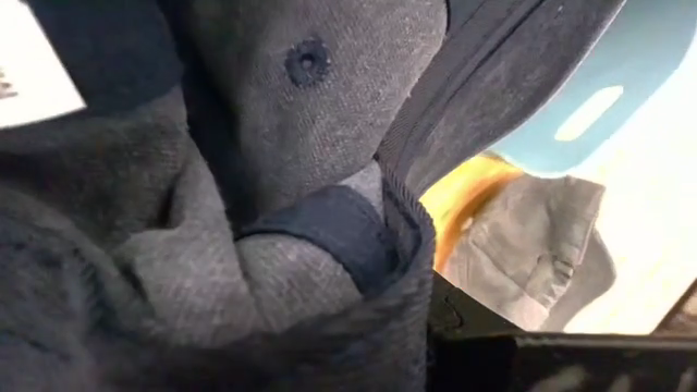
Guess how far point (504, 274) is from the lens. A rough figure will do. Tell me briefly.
Along the camera's viewing axis, point (504, 274) is 37 cm out.
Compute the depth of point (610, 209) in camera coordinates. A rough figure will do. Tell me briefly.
Point (610, 209) has a depth from the camera of 43 cm.
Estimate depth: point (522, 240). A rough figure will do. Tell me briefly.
The range from the camera to point (522, 240) is 37 cm.
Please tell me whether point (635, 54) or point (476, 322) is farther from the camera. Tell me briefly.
Seen from the camera, of point (635, 54) and point (476, 322) the further one is point (635, 54).
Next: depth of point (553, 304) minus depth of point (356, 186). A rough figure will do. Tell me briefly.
The depth gap between point (356, 186) and the farther point (553, 304) is 32 cm.
